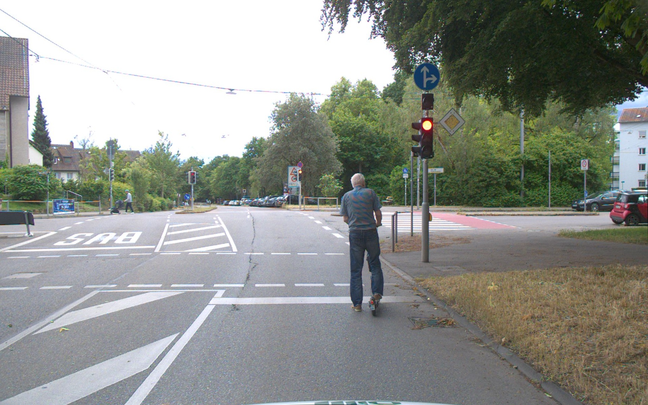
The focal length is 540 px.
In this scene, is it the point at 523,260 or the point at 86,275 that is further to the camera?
the point at 523,260

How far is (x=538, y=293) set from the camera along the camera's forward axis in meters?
6.94

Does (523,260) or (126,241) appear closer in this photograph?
(523,260)

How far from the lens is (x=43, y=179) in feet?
117

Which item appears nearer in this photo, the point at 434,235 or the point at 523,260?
the point at 523,260

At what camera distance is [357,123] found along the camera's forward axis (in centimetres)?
6133

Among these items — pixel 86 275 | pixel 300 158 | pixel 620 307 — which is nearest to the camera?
pixel 620 307

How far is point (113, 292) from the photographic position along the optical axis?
336 inches

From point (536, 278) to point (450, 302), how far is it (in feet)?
5.08

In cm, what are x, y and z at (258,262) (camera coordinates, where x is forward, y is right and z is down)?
(1271, -166, 140)

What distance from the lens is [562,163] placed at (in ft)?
141

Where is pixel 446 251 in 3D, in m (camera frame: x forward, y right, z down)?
(14.09, 3.03, 1.30)

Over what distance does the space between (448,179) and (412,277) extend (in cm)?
3483

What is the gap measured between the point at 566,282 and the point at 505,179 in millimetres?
36572

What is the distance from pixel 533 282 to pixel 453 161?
124ft

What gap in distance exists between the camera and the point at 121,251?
575 inches

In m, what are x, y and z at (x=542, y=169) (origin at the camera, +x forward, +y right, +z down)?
(43.32, 16.98, -2.27)

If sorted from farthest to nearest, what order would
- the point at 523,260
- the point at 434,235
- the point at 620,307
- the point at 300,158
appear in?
1. the point at 300,158
2. the point at 434,235
3. the point at 523,260
4. the point at 620,307

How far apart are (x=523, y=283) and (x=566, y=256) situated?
5435 mm

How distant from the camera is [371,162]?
64.6 meters

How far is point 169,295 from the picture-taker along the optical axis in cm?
836

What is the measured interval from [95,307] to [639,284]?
725 cm

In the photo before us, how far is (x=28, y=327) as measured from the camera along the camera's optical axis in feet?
20.7
